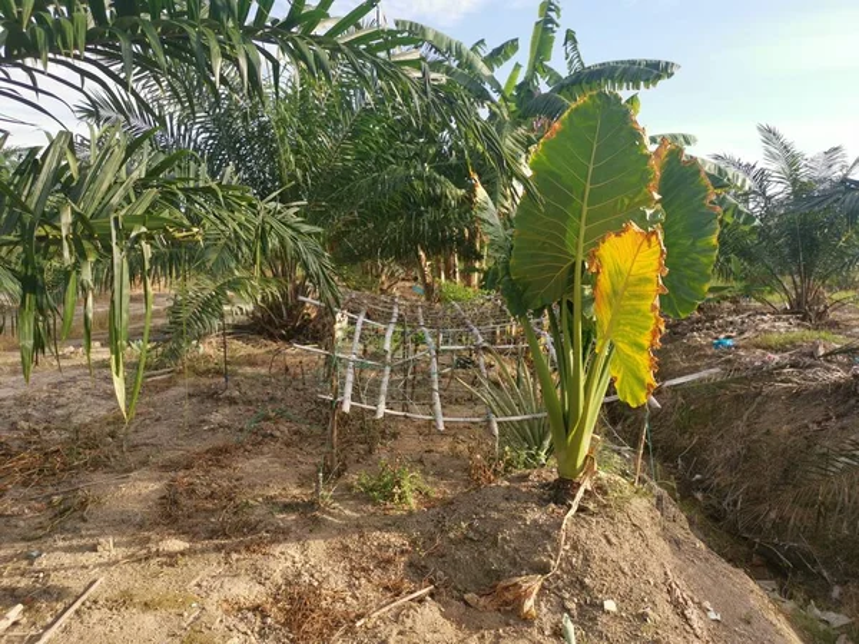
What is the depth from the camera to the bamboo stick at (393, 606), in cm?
253.3
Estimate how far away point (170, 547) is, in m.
2.822
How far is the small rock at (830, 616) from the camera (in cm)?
354.1
